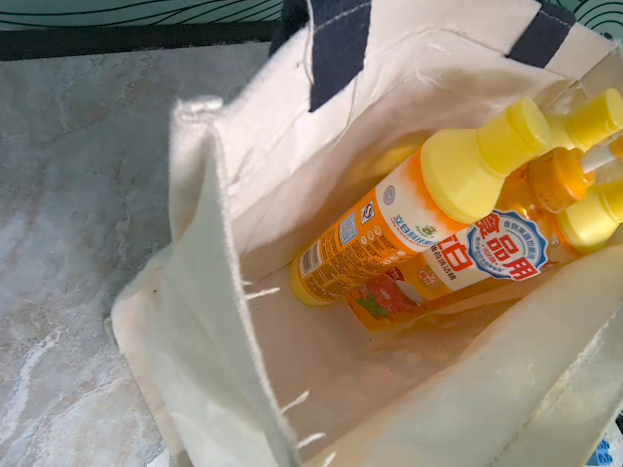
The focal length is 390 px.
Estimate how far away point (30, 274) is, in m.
0.27
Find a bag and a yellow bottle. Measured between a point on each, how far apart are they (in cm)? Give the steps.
Bag: pixel (471, 404), depth ≈ 17.4 cm
Yellow bottle: pixel (524, 240), depth ≈ 24.3 cm
Offset in the image plane ≈ 9.6 cm
Depth offset = 24.3 - 17.4 = 6.9 cm
Total distance = √(offset in the image plane² + depth offset²) = √(9.6² + 6.9²) = 11.8 cm
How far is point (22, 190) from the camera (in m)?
0.28
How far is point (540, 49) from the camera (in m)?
0.25
